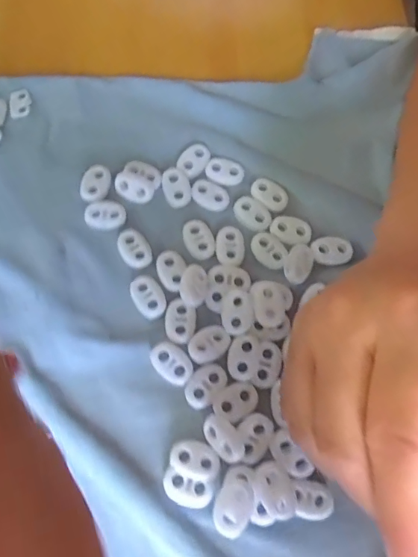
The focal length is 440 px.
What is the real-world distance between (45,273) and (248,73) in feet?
0.953

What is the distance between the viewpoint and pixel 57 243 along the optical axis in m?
0.232

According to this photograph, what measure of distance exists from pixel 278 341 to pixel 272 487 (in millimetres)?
65

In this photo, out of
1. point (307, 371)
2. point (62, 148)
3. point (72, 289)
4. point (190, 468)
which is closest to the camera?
point (307, 371)

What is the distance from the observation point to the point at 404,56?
0.952 feet

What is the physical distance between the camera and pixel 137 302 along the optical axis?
0.224 meters

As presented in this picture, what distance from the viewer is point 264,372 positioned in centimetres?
21.8

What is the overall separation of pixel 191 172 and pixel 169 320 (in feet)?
0.285

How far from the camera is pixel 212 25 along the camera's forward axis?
0.359 meters

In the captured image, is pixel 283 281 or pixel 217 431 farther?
pixel 283 281

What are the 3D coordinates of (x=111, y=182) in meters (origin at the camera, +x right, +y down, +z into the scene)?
(-0.055, -0.054, 0.243)

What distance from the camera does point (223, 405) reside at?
0.694ft

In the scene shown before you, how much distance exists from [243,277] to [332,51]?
168 millimetres

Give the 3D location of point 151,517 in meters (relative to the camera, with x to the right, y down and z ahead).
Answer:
(-0.025, 0.103, 0.195)

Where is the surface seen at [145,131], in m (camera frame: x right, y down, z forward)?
(-0.039, -0.089, 0.264)

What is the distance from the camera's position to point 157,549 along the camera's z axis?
0.636 feet

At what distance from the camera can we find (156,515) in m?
0.196

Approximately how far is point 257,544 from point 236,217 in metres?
0.156

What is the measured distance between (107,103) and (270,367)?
0.595 ft

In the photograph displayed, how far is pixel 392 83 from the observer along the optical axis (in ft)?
0.954

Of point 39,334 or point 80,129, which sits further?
point 80,129

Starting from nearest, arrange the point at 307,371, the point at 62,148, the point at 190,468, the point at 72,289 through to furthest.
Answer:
the point at 307,371, the point at 190,468, the point at 72,289, the point at 62,148

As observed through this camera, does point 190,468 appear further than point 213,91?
No
